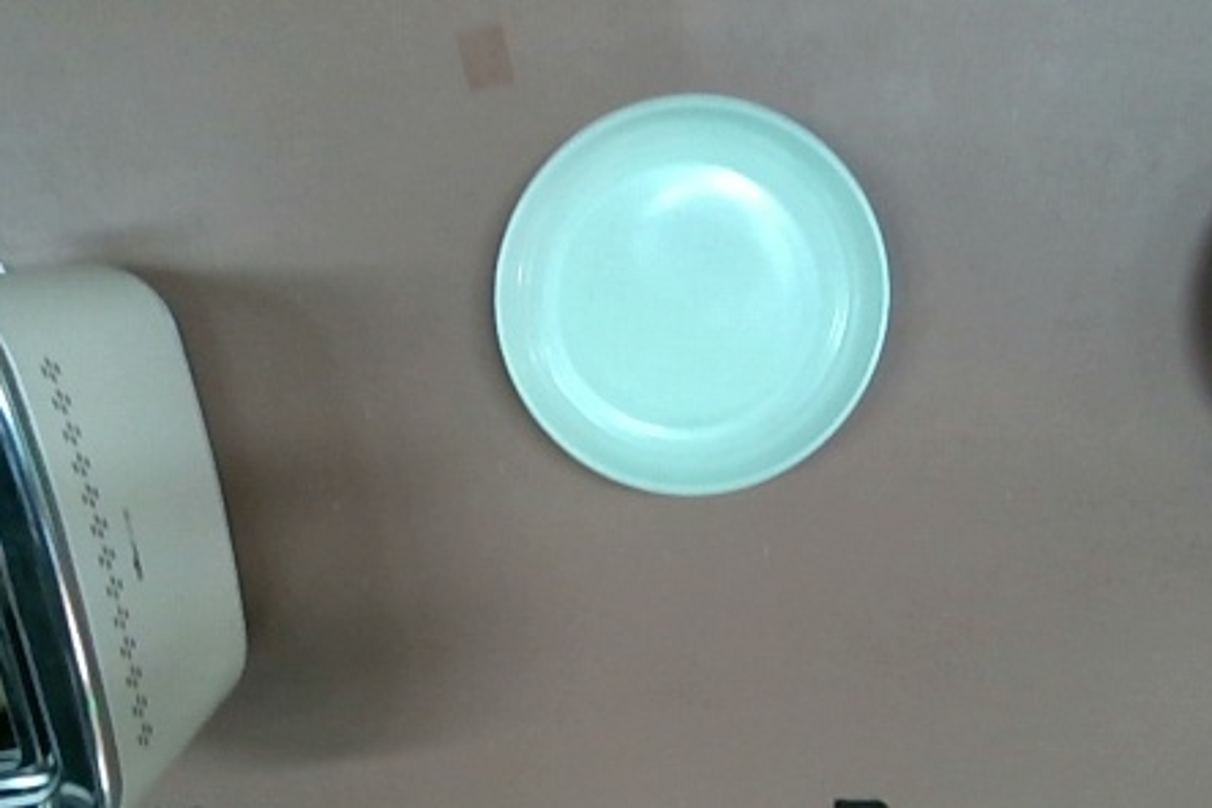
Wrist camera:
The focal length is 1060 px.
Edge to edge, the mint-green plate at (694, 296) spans twenty centimetres.
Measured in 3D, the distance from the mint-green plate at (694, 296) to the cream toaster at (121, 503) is twenty-nine centimetres.
